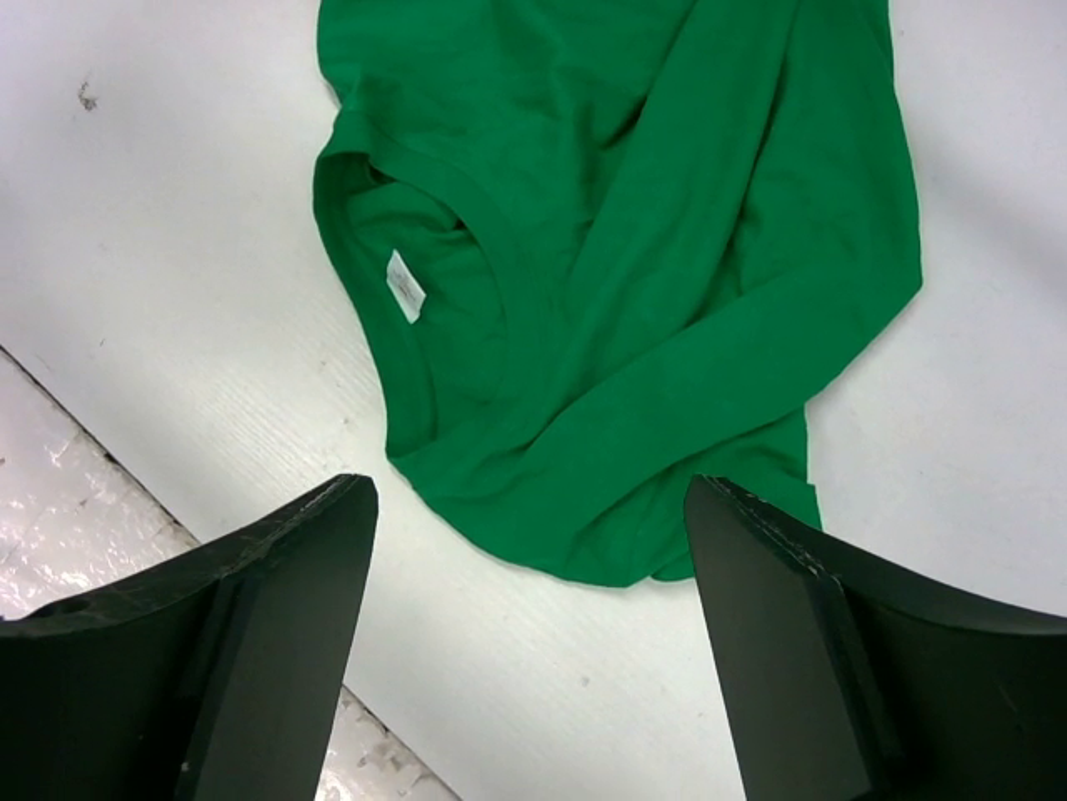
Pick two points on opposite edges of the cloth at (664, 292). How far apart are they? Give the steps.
Real size ~ 29.9 cm
Edge pixels: (349, 292), (914, 292)
Size in the image = 914 - 349 = 565 px
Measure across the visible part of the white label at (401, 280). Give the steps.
Real size ~ 3.2 cm
Edge pixels: (390, 260), (419, 313)
Size in the image = sqrt((419 - 390)**2 + (313 - 260)**2) = 60 px
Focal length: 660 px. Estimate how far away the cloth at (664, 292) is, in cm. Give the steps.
Distance from the camera = focal length * real size / size in the image = 660 * 29.9 / 565 = 34.9 cm
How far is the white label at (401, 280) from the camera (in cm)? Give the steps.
Distance from the camera = focal length * real size / size in the image = 660 * 3.2 / 60 = 35.2 cm
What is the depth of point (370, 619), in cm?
35.9
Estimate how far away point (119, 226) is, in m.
0.380
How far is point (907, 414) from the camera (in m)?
0.352
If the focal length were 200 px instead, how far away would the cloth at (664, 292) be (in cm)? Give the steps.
Distance from the camera = focal length * real size / size in the image = 200 * 29.9 / 565 = 10.6 cm
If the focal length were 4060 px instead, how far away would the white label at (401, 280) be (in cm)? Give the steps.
Distance from the camera = focal length * real size / size in the image = 4060 * 3.2 / 60 = 216.5 cm
